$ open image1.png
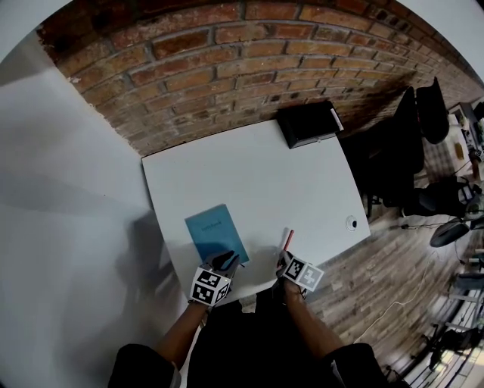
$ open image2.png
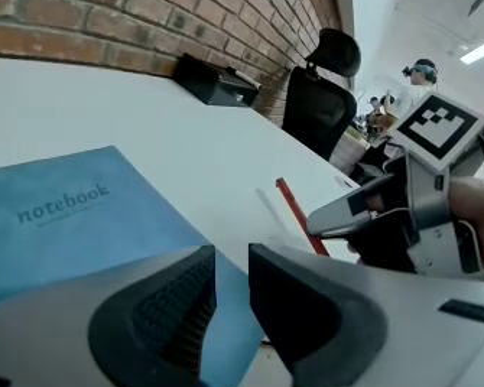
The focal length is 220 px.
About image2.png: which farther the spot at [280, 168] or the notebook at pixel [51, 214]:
the spot at [280, 168]
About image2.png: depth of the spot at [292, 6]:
26.7 inches
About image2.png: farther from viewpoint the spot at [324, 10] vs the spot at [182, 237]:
the spot at [324, 10]
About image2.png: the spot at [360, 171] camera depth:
44.1 inches
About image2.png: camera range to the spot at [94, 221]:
5.5 inches
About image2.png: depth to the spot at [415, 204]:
5.7 inches
